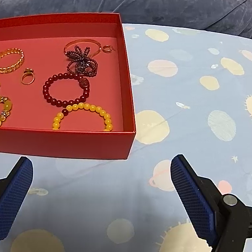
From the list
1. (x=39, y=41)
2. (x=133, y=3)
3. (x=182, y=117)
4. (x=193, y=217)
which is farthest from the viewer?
(x=133, y=3)

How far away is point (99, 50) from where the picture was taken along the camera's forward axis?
12.14 inches

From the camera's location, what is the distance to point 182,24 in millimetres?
787

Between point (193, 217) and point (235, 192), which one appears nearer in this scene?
point (193, 217)

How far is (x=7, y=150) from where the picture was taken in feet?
0.607

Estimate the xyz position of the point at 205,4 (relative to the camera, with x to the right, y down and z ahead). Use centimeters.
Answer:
(37.9, -53.1, 74.9)

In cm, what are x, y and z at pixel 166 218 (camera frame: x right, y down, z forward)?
(3.9, 8.7, 17.6)

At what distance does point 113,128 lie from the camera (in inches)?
8.88

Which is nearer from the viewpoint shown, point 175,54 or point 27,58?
point 27,58

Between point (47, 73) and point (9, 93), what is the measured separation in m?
0.064

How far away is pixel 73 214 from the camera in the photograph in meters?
0.169

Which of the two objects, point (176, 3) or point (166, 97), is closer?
point (166, 97)

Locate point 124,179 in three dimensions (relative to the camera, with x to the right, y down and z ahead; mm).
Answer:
(-1, 52, 195)

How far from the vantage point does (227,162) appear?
0.713ft

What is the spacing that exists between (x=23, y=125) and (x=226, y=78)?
1.039 ft

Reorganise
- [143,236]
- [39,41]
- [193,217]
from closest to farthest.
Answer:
[193,217] → [143,236] → [39,41]

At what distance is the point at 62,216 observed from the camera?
0.166 m

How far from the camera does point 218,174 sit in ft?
0.680

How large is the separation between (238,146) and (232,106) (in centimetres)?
6.7

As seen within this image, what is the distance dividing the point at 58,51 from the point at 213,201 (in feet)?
1.016

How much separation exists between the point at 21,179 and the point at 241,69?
39.2cm

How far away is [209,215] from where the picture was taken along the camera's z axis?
7.4cm

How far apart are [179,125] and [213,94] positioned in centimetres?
8.9
